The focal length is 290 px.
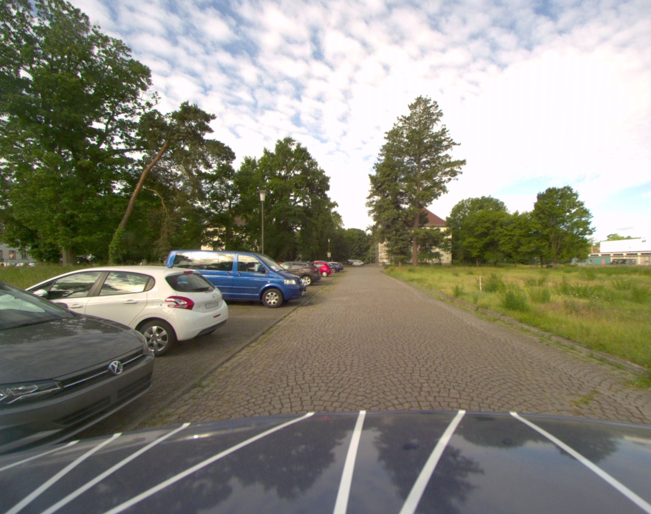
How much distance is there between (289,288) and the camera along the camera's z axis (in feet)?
33.9

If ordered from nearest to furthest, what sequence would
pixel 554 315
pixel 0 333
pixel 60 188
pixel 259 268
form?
pixel 0 333
pixel 554 315
pixel 259 268
pixel 60 188

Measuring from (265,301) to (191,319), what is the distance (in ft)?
16.3

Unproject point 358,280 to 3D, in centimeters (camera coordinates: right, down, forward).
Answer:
(293, 195, 2431)

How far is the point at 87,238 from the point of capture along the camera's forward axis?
1304 inches

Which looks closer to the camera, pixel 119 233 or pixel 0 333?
pixel 0 333

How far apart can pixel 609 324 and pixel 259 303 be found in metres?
9.82

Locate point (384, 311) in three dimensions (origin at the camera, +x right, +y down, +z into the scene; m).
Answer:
(1.99, 1.81, 9.42)

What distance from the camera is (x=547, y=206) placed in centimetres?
3501

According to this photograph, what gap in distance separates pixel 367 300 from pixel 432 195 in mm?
38679

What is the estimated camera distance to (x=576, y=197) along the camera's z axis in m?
35.0

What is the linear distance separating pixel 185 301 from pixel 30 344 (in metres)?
2.30

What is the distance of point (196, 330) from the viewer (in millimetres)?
5360

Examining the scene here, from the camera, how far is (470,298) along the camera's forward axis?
1087 cm

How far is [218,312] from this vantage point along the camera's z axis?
6232 millimetres

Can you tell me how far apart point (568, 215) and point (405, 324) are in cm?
4049

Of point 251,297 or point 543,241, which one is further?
point 543,241

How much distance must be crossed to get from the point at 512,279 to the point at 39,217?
44.4 metres

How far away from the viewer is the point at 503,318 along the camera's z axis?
24.7 feet

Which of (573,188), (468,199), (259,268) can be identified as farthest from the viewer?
(468,199)

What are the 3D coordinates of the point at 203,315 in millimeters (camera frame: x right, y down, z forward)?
(-2148, 1072, 5632)

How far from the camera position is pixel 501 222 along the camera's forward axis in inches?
1897
